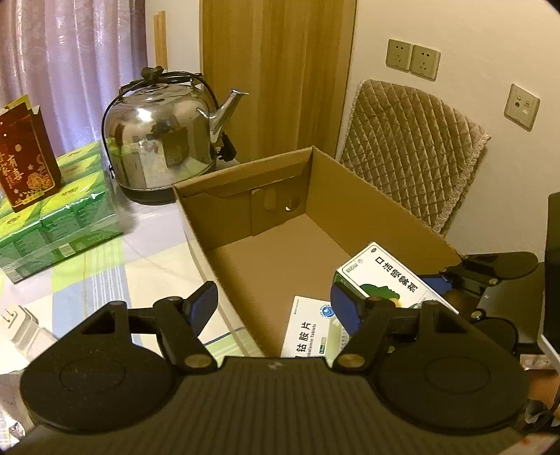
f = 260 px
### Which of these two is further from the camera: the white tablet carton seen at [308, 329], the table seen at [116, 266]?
table

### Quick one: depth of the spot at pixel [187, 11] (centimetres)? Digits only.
46.1

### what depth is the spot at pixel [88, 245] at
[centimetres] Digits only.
35.8

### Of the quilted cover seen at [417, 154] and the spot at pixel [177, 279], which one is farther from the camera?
quilted cover seen at [417, 154]

